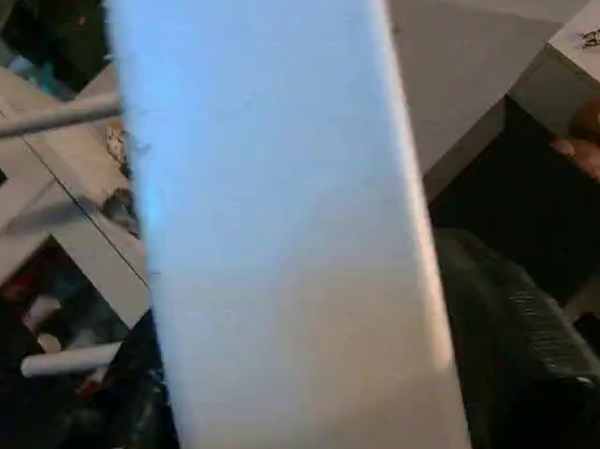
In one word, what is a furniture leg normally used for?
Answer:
Support
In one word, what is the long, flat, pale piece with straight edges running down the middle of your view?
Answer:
Board
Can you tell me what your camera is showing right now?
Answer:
A broad pale board runs down the middle of the view, with thin white rods to its left and dark, cluttered areas around it.
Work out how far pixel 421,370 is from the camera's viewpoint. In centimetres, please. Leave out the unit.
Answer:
6.2
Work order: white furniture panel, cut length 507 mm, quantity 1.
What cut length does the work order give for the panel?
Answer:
507 mm
